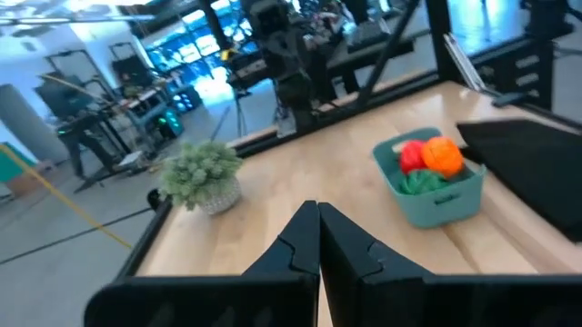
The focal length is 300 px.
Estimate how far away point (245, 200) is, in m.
0.59
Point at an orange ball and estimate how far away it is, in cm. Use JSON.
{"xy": [441, 154], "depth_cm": 36.5}
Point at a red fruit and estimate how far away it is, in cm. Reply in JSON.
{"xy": [411, 155], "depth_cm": 41.3}
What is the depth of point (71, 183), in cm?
469.1
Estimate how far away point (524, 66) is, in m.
0.69
